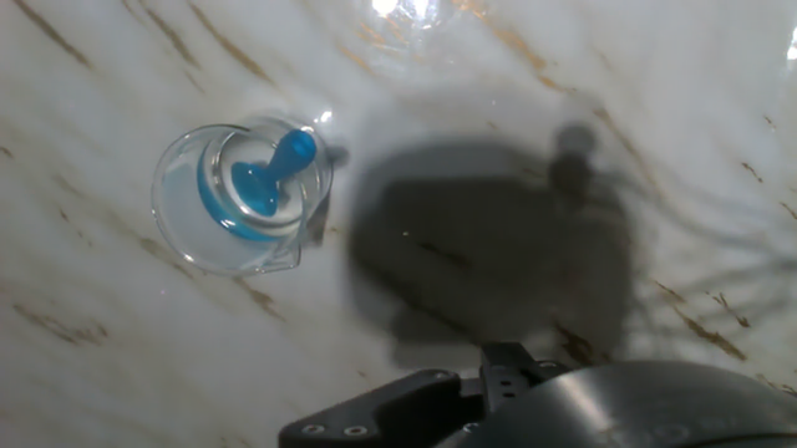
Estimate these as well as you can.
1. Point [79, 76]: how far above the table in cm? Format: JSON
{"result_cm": 0.0}
